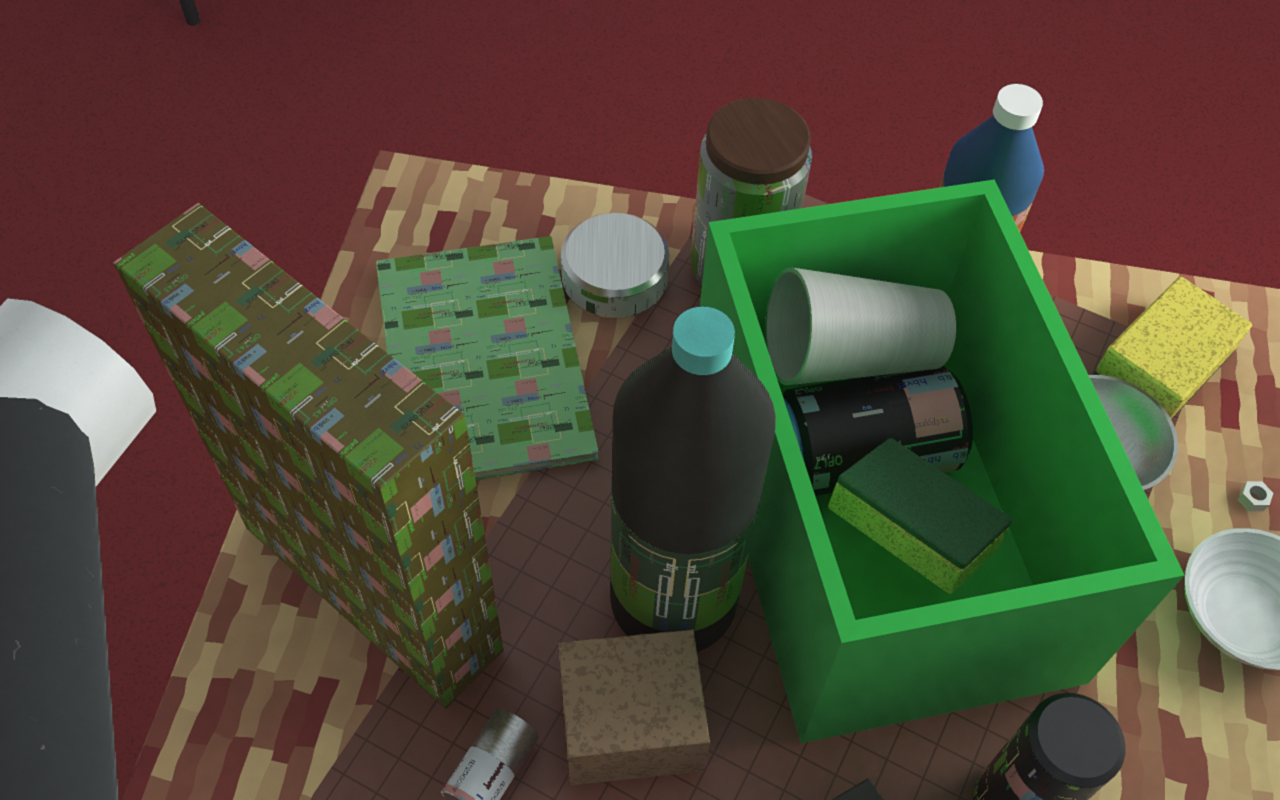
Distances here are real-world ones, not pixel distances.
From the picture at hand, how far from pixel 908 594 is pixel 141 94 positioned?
204.7cm

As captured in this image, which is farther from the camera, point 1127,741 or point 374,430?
point 1127,741

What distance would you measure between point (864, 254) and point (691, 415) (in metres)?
0.301

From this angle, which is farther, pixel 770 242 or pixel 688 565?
pixel 770 242

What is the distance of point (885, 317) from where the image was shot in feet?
2.824

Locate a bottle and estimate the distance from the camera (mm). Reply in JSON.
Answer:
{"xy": [687, 482], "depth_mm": 673}

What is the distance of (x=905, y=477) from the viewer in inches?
33.20

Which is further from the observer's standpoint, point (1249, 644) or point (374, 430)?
point (1249, 644)

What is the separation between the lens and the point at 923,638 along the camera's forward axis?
28.30 inches

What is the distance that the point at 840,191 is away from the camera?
2361 mm

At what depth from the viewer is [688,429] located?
2.156ft

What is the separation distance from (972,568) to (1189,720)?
0.623 feet

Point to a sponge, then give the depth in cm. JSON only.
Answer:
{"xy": [919, 514], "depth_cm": 81.8}

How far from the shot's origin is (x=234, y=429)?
0.725m

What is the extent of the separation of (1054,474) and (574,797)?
1.215 feet

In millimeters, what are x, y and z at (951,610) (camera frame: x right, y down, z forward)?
(170, 115, 708)

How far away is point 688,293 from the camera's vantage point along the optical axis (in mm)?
1035

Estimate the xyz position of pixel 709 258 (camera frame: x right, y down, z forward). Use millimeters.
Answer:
(47, -95, 871)

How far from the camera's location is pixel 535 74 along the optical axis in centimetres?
250.4
